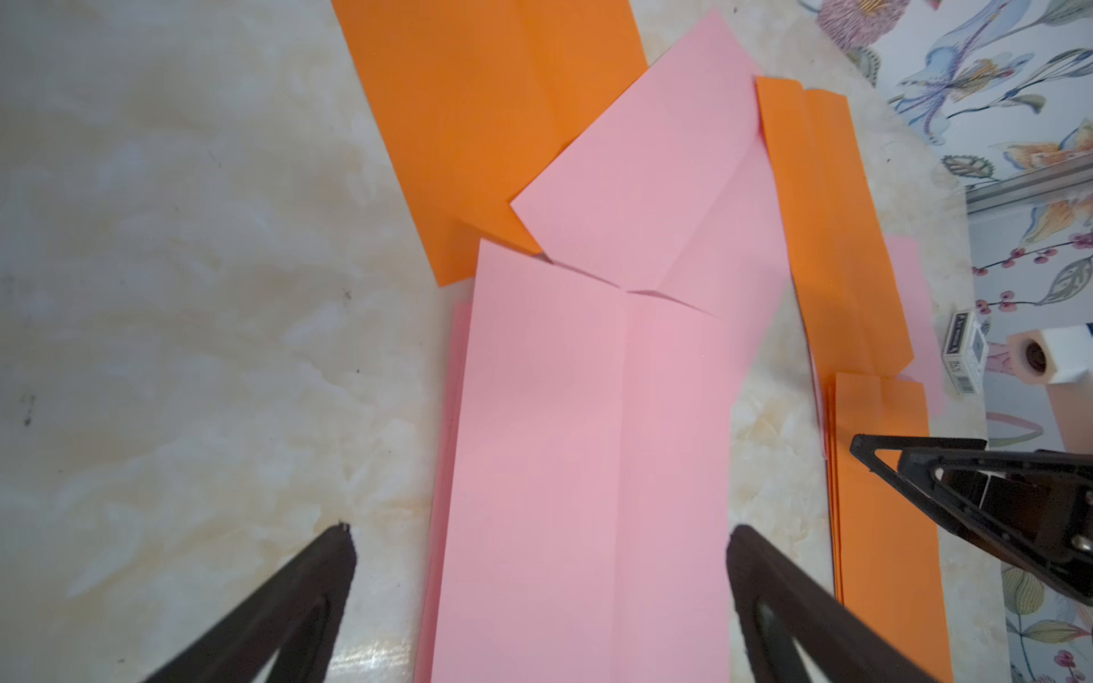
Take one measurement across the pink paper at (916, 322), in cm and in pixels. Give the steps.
Physical span ≈ 17.6 cm
Edges: (908, 237), (923, 385)
Span in pixels = √((923 - 908)² + (385 - 237)²) = 149 px
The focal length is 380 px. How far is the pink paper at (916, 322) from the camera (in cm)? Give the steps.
Depth = focal length · physical span / span in pixels = 380 · 17.6 / 149 = 44.9 cm
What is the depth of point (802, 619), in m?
0.070
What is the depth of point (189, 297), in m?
0.146
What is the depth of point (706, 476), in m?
0.263
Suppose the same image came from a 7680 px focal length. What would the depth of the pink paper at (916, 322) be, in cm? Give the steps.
Depth = focal length · physical span / span in pixels = 7680 · 17.6 / 149 = 907.2 cm
